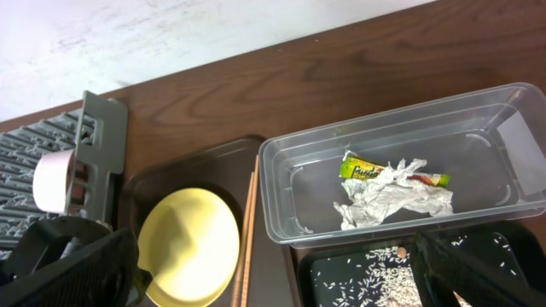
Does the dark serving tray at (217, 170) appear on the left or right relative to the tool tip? Left.
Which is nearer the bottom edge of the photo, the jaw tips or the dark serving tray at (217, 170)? The jaw tips.
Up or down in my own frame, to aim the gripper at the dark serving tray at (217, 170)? Down.
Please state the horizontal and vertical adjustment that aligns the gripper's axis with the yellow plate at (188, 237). 13.6 cm to the left, 24.5 cm down.
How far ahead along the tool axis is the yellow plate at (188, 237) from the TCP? 28.3 cm.
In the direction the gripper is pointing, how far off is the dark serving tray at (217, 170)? 35.6 cm.
